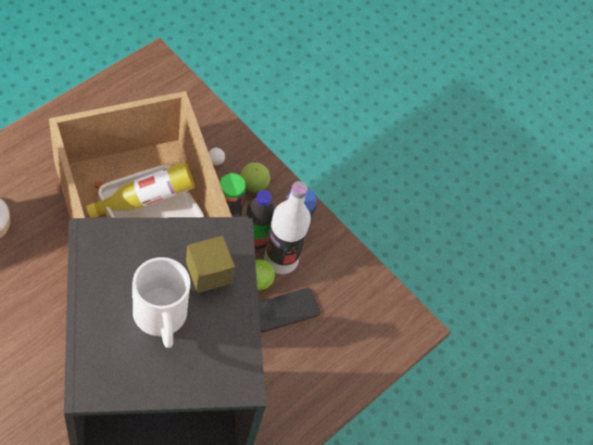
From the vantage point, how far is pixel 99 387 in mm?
1414

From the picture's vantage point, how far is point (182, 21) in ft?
12.235

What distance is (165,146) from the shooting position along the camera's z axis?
238.1 cm

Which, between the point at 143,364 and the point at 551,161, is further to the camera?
the point at 551,161

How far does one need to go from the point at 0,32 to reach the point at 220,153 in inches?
62.75

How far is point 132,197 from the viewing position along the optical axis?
2193mm

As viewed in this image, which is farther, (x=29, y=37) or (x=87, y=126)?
(x=29, y=37)

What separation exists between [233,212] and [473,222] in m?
1.442

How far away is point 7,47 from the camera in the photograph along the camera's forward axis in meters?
3.569

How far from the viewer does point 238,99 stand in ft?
11.783

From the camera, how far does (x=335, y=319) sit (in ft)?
7.302

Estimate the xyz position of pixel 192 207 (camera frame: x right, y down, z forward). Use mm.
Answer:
(-230, -34, 2279)

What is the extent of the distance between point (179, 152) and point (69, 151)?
9.84 inches

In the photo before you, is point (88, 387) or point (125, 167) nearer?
point (88, 387)

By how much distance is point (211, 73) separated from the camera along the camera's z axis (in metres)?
3.631

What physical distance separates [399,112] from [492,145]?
346 millimetres

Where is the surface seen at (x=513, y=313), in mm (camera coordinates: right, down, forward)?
(699, 294, 3319)

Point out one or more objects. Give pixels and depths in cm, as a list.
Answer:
- phone (287, 309): 221.3 cm
- cube (209, 264): 147.0 cm
